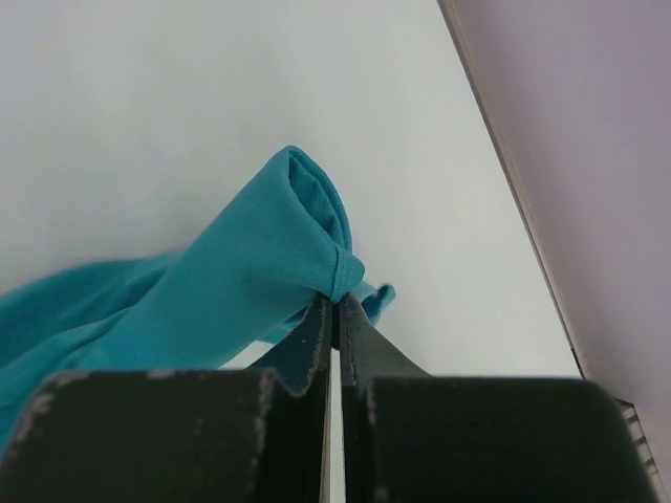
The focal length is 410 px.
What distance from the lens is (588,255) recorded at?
1.665ft

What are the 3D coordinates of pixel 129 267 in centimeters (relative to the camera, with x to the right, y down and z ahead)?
(-20.4, 1.3, 39.4)

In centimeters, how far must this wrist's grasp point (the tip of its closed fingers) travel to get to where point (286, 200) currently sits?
4.1

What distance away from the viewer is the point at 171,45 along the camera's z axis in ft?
1.49

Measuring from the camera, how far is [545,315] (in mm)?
518

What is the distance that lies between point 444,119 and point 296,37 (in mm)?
206

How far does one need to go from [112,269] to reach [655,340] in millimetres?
585

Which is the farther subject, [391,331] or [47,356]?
[391,331]

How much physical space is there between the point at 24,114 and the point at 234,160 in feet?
0.70

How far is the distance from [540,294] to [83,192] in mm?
542

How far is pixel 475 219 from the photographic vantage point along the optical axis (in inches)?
20.09

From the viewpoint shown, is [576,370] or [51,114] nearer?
[51,114]

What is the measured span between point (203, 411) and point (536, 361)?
55.4 centimetres

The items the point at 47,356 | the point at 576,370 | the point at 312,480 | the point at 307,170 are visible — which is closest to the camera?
the point at 312,480

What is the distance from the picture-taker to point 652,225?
416mm

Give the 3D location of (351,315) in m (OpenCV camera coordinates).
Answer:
(0.003, 0.017, 0.117)

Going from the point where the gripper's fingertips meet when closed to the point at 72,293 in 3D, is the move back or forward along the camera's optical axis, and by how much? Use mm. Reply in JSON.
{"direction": "forward", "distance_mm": 203}

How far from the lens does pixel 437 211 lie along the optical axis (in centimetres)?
50.1

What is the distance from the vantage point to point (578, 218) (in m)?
0.50

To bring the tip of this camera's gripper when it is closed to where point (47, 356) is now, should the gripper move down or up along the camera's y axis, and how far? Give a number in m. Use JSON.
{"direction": "down", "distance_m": 0.067}

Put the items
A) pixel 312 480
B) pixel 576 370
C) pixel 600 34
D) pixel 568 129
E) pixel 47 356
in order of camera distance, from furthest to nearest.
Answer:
pixel 576 370 > pixel 568 129 > pixel 600 34 > pixel 47 356 > pixel 312 480

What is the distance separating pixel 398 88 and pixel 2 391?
1.639ft

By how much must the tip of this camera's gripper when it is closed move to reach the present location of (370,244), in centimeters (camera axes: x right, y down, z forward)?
(3.6, -2.8, 32.9)

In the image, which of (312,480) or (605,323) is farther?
(605,323)

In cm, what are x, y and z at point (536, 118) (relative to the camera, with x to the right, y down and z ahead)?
(24.3, -16.9, 50.5)

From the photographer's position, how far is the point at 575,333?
0.55 meters

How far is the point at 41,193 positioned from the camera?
412 mm
